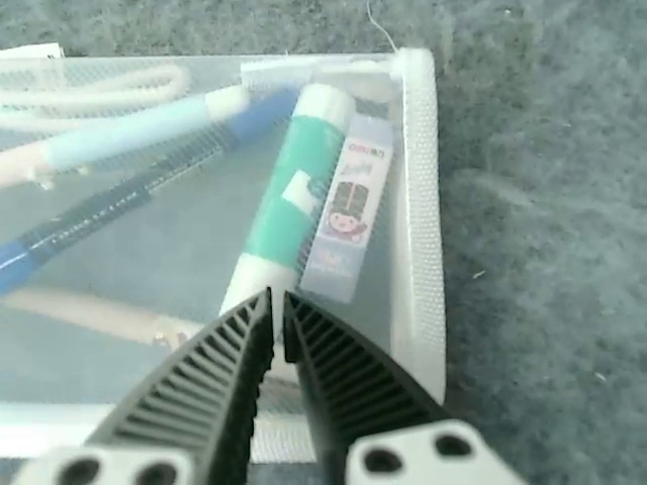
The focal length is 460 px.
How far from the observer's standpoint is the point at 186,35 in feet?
0.597

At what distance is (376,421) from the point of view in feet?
0.265

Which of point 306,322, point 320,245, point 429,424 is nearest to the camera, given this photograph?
point 429,424

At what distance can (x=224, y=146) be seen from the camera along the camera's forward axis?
16.0 centimetres

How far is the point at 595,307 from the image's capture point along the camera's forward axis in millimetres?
147

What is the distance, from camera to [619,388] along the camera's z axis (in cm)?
14.1

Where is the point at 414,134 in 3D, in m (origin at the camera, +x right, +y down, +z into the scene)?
(0.030, -0.036, 0.150)

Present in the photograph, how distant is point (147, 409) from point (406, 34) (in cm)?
15.2

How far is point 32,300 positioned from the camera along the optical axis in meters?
0.161

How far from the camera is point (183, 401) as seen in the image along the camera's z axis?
0.085 metres

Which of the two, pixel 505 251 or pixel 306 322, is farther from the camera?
pixel 505 251

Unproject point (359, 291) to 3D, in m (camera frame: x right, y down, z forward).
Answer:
(0.011, 0.014, 0.143)

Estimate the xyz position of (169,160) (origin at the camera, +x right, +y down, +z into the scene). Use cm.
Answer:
(-5.4, -3.0, 16.0)

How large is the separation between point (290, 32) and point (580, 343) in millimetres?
151

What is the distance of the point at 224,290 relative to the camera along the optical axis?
0.496 feet

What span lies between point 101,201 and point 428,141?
11.4 cm

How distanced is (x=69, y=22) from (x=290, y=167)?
12.4 cm

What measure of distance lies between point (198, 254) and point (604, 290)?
0.438 ft

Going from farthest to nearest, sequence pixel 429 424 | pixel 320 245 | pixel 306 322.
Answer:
pixel 320 245 → pixel 306 322 → pixel 429 424

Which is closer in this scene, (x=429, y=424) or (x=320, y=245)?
(x=429, y=424)

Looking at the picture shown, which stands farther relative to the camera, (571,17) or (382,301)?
(571,17)

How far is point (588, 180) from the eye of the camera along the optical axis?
0.158 metres

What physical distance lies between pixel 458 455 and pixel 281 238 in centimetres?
8.1
